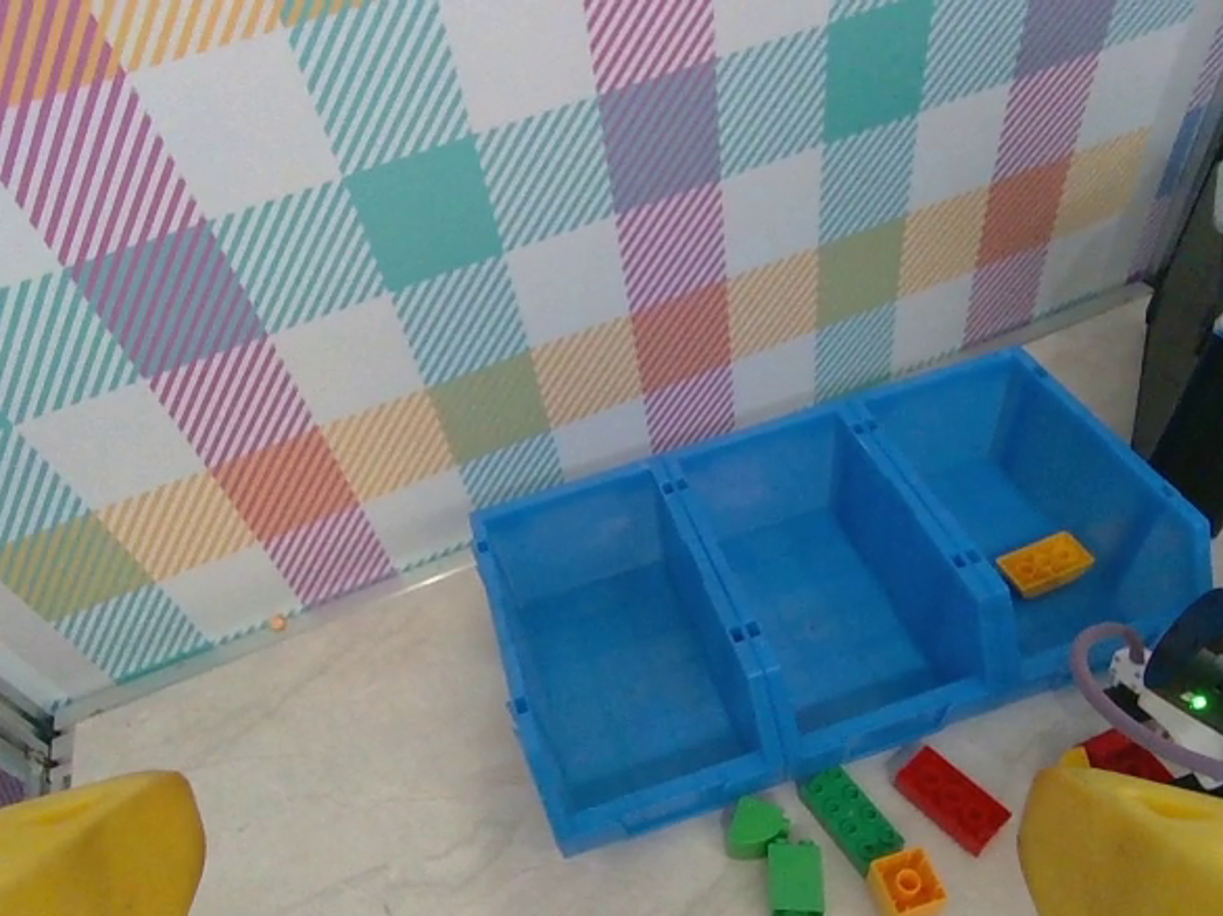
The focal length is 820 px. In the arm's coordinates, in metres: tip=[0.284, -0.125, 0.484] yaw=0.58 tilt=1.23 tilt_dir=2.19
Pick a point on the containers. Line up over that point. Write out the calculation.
Containers: at (656, 804)
Going straight down, the gripper lands: below the image
Offset right in the image ≈ -0.021 m
Offset up in the image ≈ 0.182 m
Image right, in the arm's axes = (cos(yaw), sin(yaw)) = (cos(0.58), sin(0.58)) = (0.836, 0.548)
Image up, in the arm's axes = (-sin(yaw), cos(yaw)) = (-0.548, 0.836)
Move = offset right * image right + offset up * image up = -0.021 * (0.836, 0.548) + 0.182 * (-0.548, 0.836) = (-0.117, 0.141) m
Goal = tip + move = (0.284, -0.125) + (-0.117, 0.141) = (0.167, 0.016) m
Length of the move = sqrt((-0.117)^2 + 0.141^2) = 0.183 m
Lined up already (within 0.02 m)? 0.183 >= 0.02, so no
